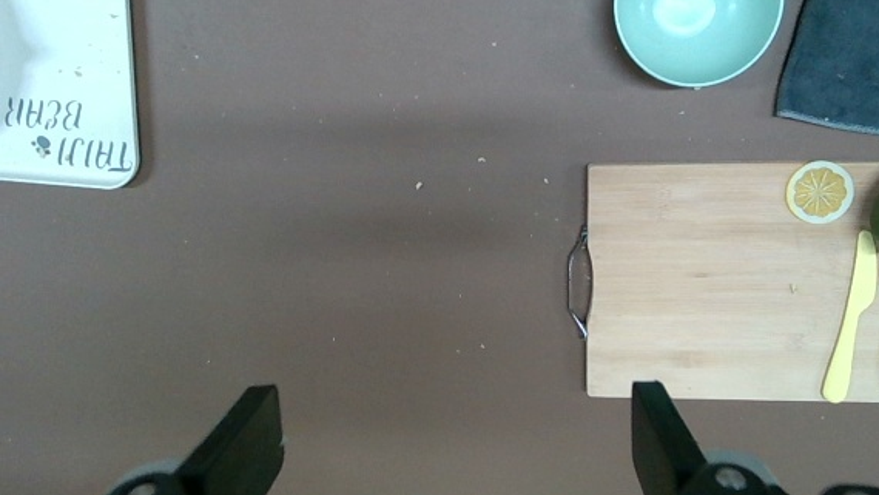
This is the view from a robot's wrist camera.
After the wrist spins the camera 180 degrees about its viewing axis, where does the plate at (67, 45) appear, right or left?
Right
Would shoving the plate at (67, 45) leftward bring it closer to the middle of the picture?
No
